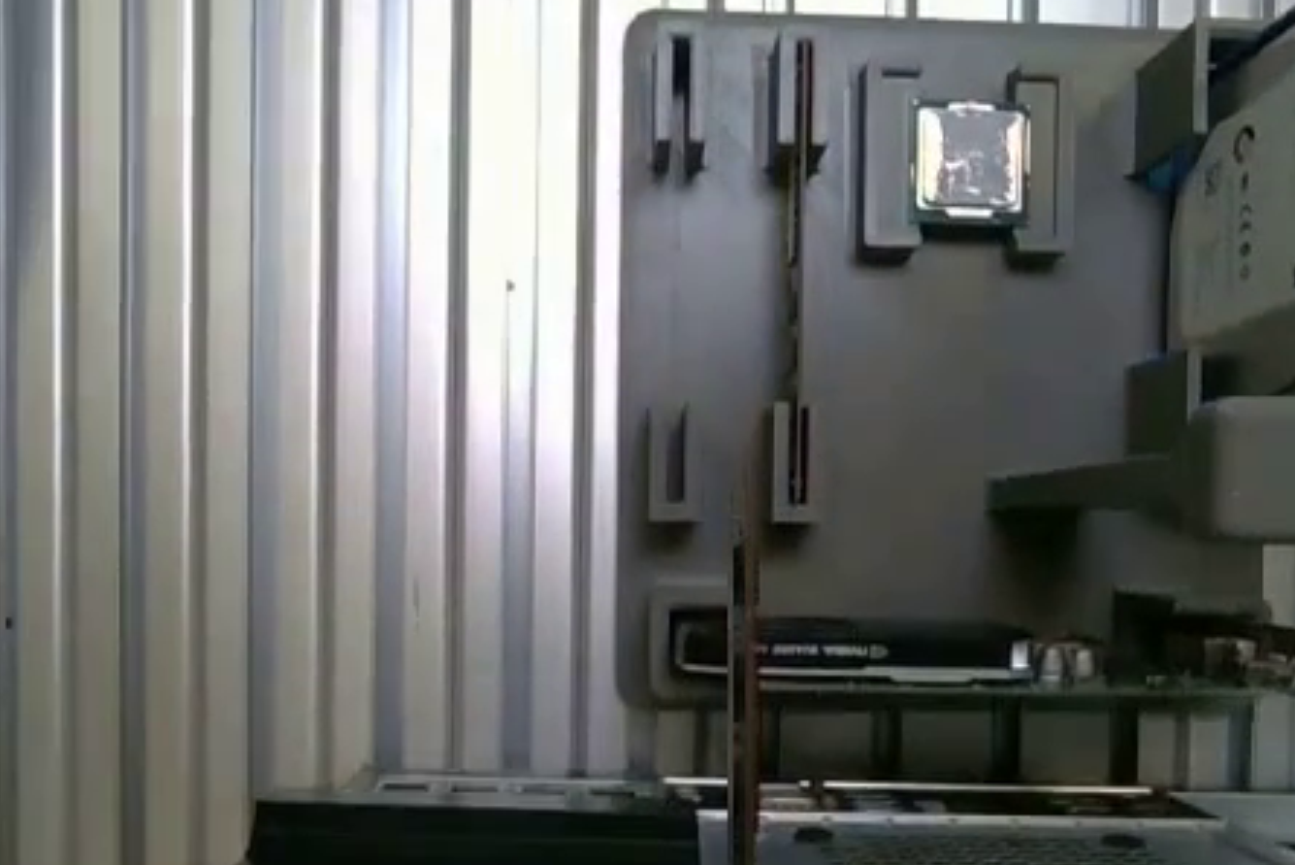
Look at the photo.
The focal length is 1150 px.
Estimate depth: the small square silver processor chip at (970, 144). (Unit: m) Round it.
0.34 m
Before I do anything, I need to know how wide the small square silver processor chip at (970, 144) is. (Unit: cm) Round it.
3 cm
